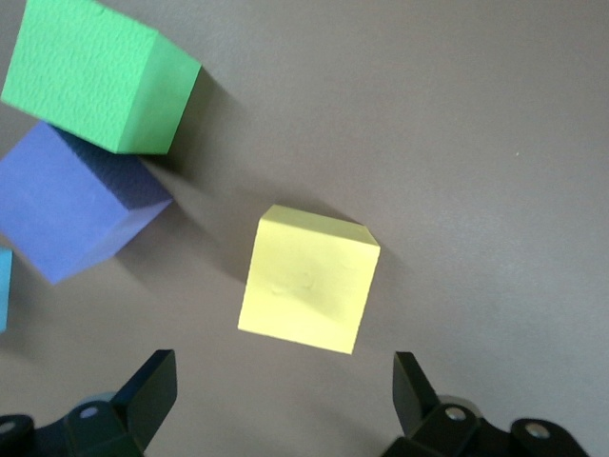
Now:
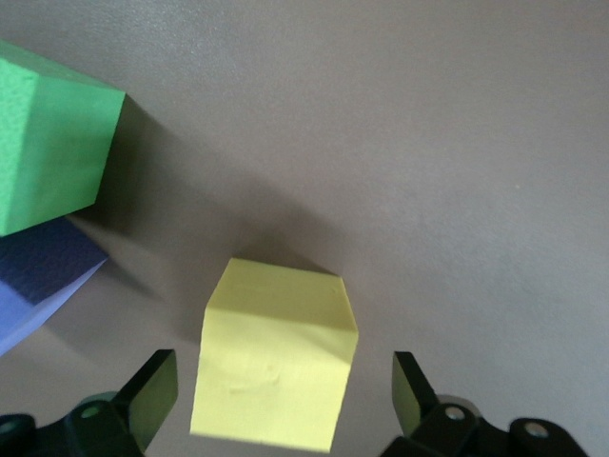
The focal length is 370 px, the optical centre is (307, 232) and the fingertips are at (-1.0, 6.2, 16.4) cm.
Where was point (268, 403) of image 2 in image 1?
[303, 305]
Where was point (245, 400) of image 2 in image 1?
[284, 301]
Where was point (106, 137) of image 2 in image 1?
[184, 97]
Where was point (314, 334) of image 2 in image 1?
[344, 247]
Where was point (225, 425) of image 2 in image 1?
[266, 322]
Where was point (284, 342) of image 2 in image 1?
[319, 253]
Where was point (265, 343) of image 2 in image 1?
[304, 252]
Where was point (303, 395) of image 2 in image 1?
[331, 299]
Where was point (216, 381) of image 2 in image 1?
[262, 283]
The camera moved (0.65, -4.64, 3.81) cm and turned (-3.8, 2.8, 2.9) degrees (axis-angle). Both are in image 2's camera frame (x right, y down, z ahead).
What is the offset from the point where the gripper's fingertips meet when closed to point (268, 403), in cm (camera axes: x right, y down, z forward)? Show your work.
Match in image 1: (303, 305)
Lens distortion: small
Corrected for the turn = (303, 305) rotated by (3.8, -2.8, -2.9) degrees = (288, 280)
Disparity in y = 280 - 403 = -123 px
Pixels from centre = 280 - 232 = 48 px
Depth = (focal length * move down - pixels from centre * move ahead) / disparity = (370 * (-4.64) - 48 * 3.81) / (-123) = (-1716.8 - 182.88) / (-123) = -1899.68 / (-123) = 15.4 cm
Right of the camera = (x - centre x) * depth / focal length = (268 - 307) * 15.4 / 370 = -1.6 cm
Down from the camera = (y - centre y) * depth / focal length = (403 - 232) * 15.4 / 370 = 7.1 cm
Offset = (right, down, depth) - fingertips = (-1.6, 7.1, 15.4) - (-1.0, 6.2, 16.4) = (-0.6, 0.9, -1.0) cm
Between the fingers? yes
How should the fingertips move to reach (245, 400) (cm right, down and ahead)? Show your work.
Match in image 1: (284, 301)
Lens distortion: small
Corrected for the turn = (284, 301) rotated by (3.8, -2.8, -2.9) degrees = (269, 278)
Disparity in y = 278 - 400 = -122 px
Pixels from centre = 278 - 232 = 46 px
Depth = (focal length * move down - pixels from centre * move ahead) / disparity = (370 * (-4.64) - 46 * 3.81) / (-122) = (-1716.8 - 175.26) / (-122) = -1892.06 / (-122) = 15.5 cm
Right of the camera = (x - centre x) * depth / focal length = (245 - 307) * 15.5 / 370 = -2.6 cm
Down from the camera = (y - centre y) * depth / focal length = (400 - 232) * 15.5 / 370 = 7.0 cm
Offset = (right, down, depth) - fingertips = (-2.6, 7.0, 15.5) - (-1.0, 6.2, 16.4) = (-1.6, 0.8, -0.9) cm
Between the fingers? yes
